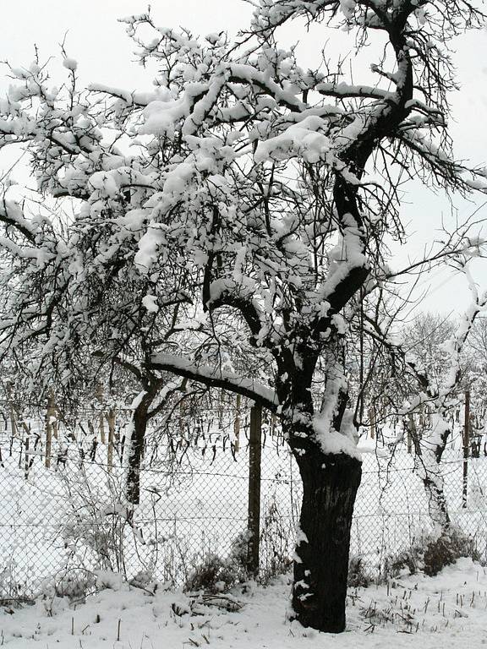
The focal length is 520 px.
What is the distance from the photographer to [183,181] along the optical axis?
9.73ft

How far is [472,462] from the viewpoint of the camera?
880 cm

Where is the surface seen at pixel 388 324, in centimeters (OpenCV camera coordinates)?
(139, 0, 498)

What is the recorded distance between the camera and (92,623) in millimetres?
4227

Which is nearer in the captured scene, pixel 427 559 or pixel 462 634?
pixel 462 634

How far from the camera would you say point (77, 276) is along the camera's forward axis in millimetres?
3553

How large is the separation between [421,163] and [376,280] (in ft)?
4.86

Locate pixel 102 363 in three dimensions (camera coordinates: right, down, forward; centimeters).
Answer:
(-111, 31, 411)

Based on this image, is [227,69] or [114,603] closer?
[227,69]

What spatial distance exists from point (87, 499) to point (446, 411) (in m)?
5.98

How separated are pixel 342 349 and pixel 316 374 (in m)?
7.78

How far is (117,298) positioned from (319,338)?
1747 mm

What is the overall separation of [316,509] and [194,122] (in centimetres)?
316

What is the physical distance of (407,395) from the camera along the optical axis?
5.46 meters

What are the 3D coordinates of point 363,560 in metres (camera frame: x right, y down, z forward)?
(1.52, 3.00, 6.61)

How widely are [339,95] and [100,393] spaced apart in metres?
10.4

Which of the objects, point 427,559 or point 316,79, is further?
point 427,559

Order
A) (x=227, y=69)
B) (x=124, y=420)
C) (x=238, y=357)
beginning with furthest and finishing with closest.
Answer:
(x=124, y=420)
(x=238, y=357)
(x=227, y=69)

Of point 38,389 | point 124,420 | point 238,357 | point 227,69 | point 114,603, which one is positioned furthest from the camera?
point 124,420

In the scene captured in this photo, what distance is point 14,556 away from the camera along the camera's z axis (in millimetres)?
7938

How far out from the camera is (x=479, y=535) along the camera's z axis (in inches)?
313

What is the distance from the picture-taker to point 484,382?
30.5 meters

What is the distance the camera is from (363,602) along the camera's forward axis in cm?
512
